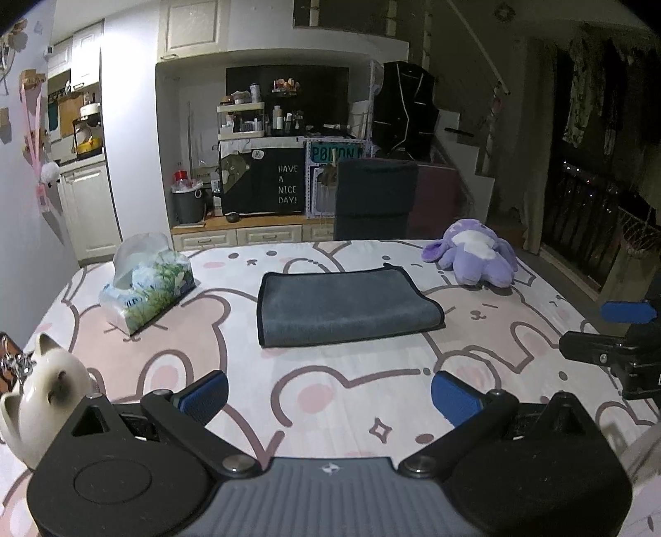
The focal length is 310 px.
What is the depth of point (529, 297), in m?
0.602
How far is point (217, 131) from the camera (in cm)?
209.9
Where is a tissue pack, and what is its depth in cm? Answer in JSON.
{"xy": [146, 287], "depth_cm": 45.5}
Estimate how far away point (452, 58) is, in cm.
162.2
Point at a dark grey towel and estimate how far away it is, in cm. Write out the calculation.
Position in the image: (343, 307)
Edge pixels: (256, 311), (431, 299)
Size in the image = sqrt((431 - 256)**2 + (311 - 299)**2) = 175 px
Real size ~ 30.8 cm
Distance = focal length * real size / size in the image = 310 * 30.8 / 175 = 54.6 cm
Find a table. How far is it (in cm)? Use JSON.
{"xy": [331, 380], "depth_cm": 40.9}
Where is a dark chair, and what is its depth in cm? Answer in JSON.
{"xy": [376, 198], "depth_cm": 133.8}
